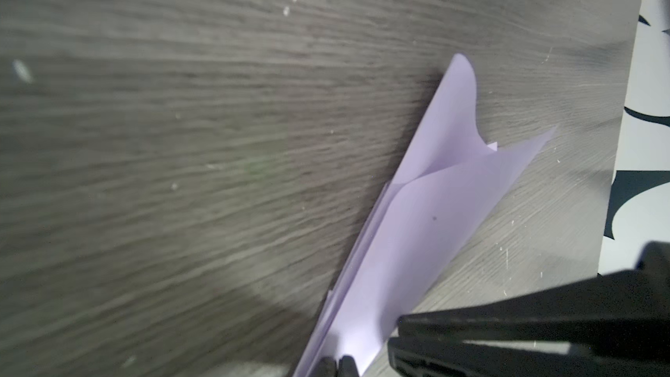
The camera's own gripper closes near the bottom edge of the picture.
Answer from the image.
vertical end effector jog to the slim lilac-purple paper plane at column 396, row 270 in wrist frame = Up by 23 mm.
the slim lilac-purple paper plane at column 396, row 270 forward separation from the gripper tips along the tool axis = 28 mm.
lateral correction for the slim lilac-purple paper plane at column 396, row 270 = Right.
